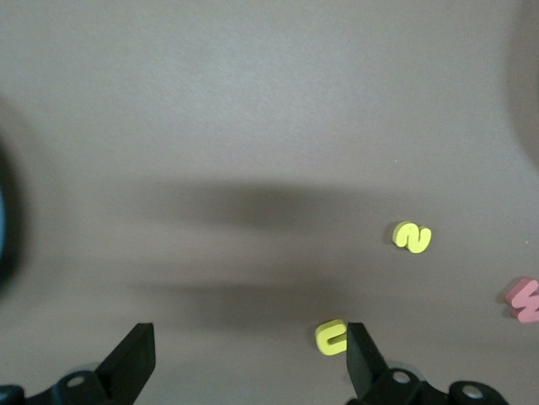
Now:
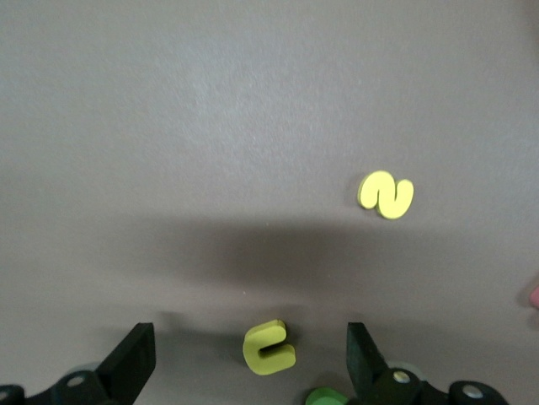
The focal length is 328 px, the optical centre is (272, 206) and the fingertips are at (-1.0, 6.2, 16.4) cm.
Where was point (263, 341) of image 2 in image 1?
[330, 334]
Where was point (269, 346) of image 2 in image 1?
[331, 336]
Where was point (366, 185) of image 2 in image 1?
[400, 232]
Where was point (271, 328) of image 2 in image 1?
[335, 326]
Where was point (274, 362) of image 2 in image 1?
[336, 347]
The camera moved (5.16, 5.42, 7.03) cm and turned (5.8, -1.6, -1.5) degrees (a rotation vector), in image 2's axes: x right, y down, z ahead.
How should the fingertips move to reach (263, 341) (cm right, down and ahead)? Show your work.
In image 1: (330, 334)
Lens distortion: small
With the camera's turn undone = (330, 334) rotated by (-5.8, 1.6, 1.5) degrees = (338, 377)
Disparity in x = 338 − 263 = 75 px
Pixels from centre = 338 − 272 = 66 px
Depth = (focal length × move right − pixels from centre × move ahead) ÷ disparity = (328 × 5.16 − 66 × 7.03) ÷ 75 = (1692.48 − 463.98) ÷ 75 = 1228.5 ÷ 75 = 16.4 cm
Right of the camera = (x − centre x) × depth ÷ focal length = (263 − 272) × 16.4 ÷ 328 = -0.4 cm
Down from the camera = (y − centre y) × depth ÷ focal length = (341 − 206) × 16.4 ÷ 328 = 6.8 cm
Offset = (right, down, depth) − fingertips = (-0.4, 6.8, 16.4) − (-1.0, 6.2, 16.4) = (0.6, 0.6, 0.0) cm
Would closing now pinch that exact spot? yes
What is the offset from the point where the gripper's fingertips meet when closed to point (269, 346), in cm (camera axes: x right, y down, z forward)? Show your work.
In image 1: (331, 336)
Lens distortion: small
With the camera's turn undone = (331, 336) rotated by (-5.8, 1.6, 1.5) degrees = (340, 379)
Disparity in x = 340 − 269 = 71 px
Pixels from centre = 340 − 272 = 68 px
Depth = (focal length × move right − pixels from centre × move ahead) ÷ disparity = (328 × 5.16 − 68 × 7.03) ÷ 71 = (1692.48 − 478.04) ÷ 71 = 1214.44 ÷ 71 = 17.1 cm
Right of the camera = (x − centre x) × depth ÷ focal length = (269 − 272) × 17.1 ÷ 328 = -0.2 cm
Down from the camera = (y − centre y) × depth ÷ focal length = (346 − 206) × 17.1 ÷ 328 = 7.3 cm
Offset = (right, down, depth) − fingertips = (-0.2, 7.3, 17.1) − (-1.0, 6.2, 16.4) = (0.8, 1.1, 0.7) cm
Would closing now pinch that exact spot? maybe
